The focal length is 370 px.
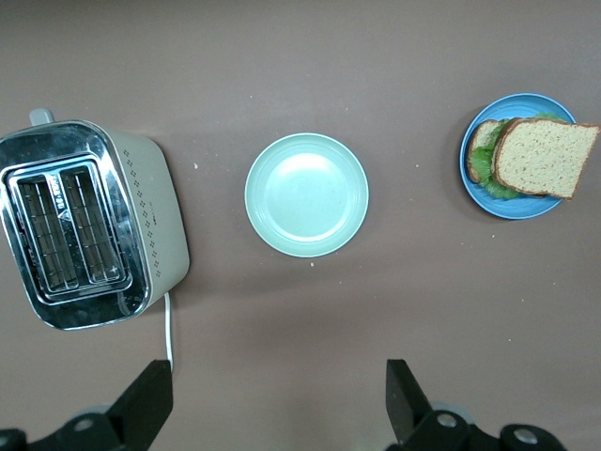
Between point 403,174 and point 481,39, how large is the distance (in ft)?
0.800

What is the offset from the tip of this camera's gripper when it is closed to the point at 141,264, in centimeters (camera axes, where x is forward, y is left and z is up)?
(27.7, 18.7, 1.9)

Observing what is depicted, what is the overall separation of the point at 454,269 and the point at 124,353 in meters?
0.598

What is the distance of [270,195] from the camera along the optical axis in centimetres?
59.9

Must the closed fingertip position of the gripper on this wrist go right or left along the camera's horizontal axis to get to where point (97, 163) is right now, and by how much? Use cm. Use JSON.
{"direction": "left", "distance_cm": 23.0}

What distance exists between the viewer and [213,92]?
585 millimetres

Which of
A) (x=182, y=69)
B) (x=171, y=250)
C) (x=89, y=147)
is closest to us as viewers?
(x=89, y=147)

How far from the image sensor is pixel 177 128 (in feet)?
1.944

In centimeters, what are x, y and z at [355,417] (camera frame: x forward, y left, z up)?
(66.4, -9.5, -34.5)

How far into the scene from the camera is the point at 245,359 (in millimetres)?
646

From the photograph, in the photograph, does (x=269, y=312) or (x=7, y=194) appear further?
(x=269, y=312)

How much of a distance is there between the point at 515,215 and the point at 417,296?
20.8cm

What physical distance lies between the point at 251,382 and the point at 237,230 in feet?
0.910

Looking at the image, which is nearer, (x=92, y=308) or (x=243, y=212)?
(x=92, y=308)

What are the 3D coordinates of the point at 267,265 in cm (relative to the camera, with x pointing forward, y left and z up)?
(62.4, 6.2, -6.2)

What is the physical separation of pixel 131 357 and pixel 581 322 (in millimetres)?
802

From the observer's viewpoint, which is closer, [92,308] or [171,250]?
[92,308]

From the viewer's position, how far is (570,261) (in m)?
0.625

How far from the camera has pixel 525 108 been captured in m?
0.585

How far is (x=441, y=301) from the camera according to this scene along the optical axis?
0.634 metres

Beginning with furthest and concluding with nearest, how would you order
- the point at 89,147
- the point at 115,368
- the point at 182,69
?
1. the point at 115,368
2. the point at 182,69
3. the point at 89,147

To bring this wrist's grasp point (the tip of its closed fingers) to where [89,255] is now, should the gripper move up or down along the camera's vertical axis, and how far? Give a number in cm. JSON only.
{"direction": "up", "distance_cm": 3.1}

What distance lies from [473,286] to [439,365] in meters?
0.157

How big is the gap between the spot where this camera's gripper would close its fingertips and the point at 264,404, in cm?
56.1

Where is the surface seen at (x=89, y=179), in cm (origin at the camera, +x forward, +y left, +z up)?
(43.7, 25.9, 6.0)

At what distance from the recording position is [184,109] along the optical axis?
0.588m

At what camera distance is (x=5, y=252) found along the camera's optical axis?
24.28 inches
